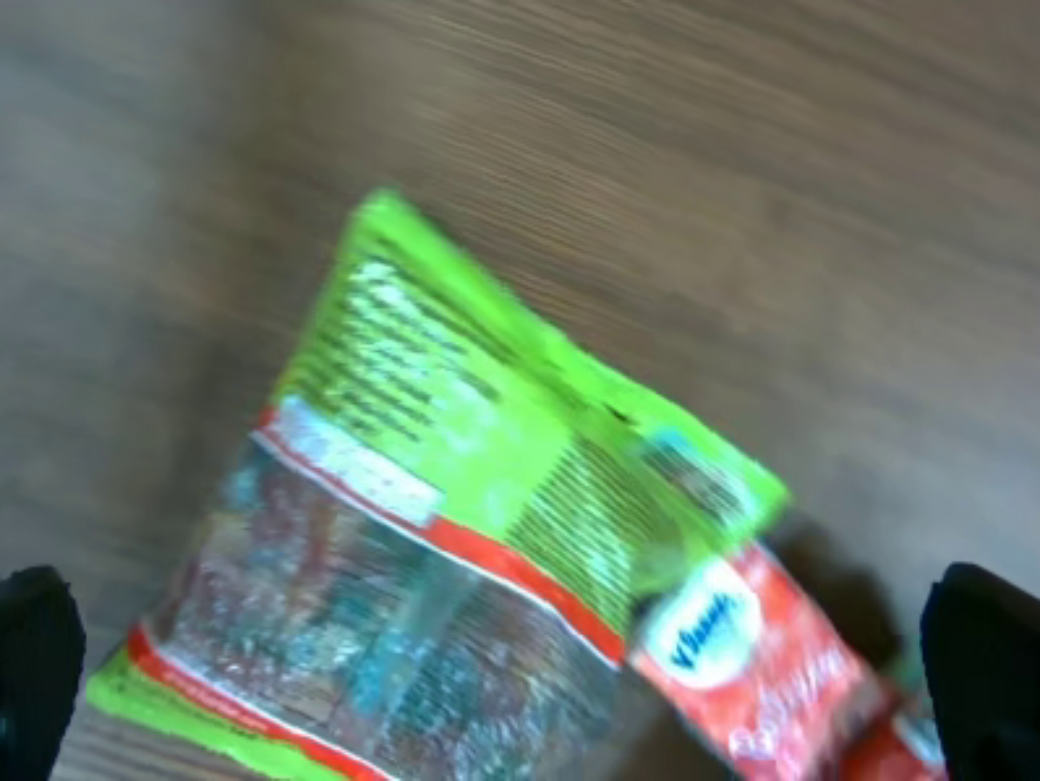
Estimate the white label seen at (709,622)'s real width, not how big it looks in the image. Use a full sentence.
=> To grasp the white label seen at (709,622), the gripper must open about 1.3 inches.
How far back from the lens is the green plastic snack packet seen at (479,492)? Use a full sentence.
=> In this image, the depth of the green plastic snack packet seen at (479,492) is roughly 8.6 inches.
